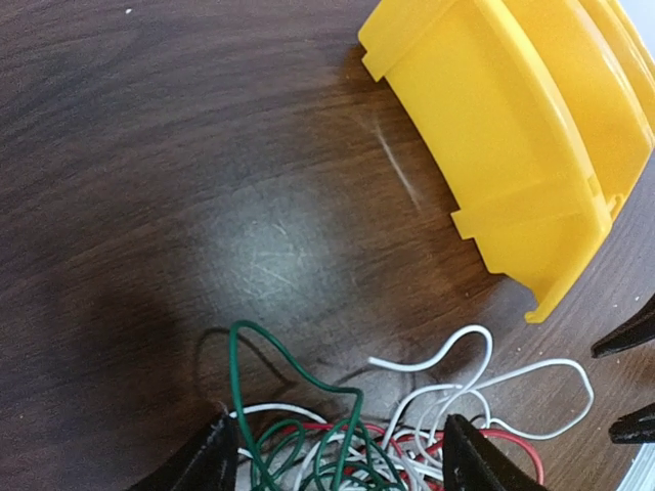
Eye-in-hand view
### Distance from camera to the point at column 127, row 225 minus distance to the point at column 499, row 466: what is it?
About 50mm.

### What's the depth to the point at column 169, row 477?
About 57mm.

### How far does the camera sit from the point at column 476, row 40?
About 105mm.

### Camera distance of the point at column 233, row 124?
About 132mm.

### camera to the point at column 320, row 314 distance pls
About 134mm.

